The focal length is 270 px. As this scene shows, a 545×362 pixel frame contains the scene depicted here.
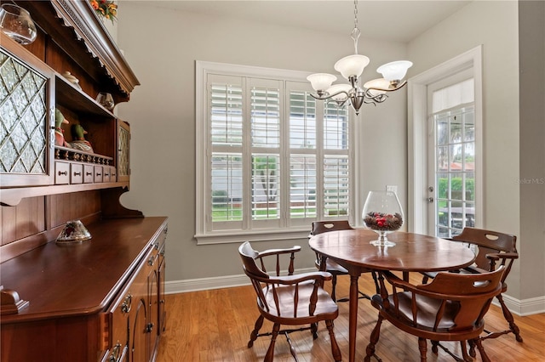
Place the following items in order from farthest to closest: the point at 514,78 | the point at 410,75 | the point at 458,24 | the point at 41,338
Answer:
the point at 410,75, the point at 458,24, the point at 514,78, the point at 41,338

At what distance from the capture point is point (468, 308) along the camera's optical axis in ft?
4.39

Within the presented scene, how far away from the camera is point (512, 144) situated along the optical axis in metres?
2.44

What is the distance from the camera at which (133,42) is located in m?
2.78

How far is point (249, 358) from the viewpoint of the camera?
1830 mm

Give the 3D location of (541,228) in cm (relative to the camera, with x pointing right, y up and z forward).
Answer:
(246, -43, 246)

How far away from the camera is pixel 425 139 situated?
3578 mm

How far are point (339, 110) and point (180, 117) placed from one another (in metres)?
1.91

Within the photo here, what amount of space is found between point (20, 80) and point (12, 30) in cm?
27

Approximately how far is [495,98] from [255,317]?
3.05 meters

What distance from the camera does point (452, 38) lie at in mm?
3045

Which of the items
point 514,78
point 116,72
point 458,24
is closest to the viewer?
point 116,72

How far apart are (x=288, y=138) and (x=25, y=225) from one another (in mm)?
2466

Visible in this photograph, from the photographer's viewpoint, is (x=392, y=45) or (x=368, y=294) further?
(x=392, y=45)

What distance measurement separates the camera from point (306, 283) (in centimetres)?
202

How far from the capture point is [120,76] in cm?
206

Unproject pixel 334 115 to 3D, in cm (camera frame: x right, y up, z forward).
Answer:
(78, 83, 340)

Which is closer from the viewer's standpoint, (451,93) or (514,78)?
(514,78)

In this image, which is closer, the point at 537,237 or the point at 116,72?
the point at 116,72

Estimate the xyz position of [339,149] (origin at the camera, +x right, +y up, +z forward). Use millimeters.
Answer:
(852, 396, 3430)

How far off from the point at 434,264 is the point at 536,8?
265 cm

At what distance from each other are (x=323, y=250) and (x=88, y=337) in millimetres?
1347

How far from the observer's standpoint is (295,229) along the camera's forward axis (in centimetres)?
322
